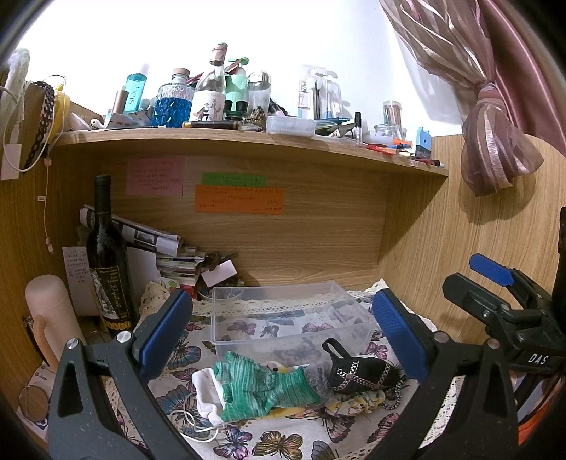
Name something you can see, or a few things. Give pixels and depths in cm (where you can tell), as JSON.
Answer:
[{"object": "clear plastic box", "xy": [290, 315]}, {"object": "floral scrunchie", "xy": [354, 403], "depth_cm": 19.3}, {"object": "wine bottle", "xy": [106, 262], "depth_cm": 23.9}, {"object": "cord", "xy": [192, 423]}, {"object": "shelf", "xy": [248, 138], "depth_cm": 26.5}, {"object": "pink flask", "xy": [53, 318]}]

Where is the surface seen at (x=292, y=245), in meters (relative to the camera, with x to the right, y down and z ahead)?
(0.025, 0.041, 0.557)

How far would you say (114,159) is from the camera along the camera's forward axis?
383mm

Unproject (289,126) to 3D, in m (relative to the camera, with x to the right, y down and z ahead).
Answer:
(0.008, -0.131, 0.257)

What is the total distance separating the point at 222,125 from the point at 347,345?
382mm

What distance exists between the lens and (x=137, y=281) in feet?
1.12

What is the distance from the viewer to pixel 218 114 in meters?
0.28

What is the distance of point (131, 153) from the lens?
0.37 meters

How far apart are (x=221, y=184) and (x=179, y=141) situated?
223 millimetres

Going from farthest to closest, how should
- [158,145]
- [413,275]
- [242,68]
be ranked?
[413,275], [242,68], [158,145]

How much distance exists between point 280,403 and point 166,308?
0.19 metres

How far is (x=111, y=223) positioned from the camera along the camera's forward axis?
25.8 centimetres

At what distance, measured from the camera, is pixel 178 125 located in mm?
265

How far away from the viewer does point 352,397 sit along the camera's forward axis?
0.670 feet

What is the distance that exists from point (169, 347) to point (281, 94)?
559 mm

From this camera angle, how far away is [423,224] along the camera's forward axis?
1.520 ft

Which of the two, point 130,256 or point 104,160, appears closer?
point 130,256

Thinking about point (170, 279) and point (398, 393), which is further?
point (170, 279)
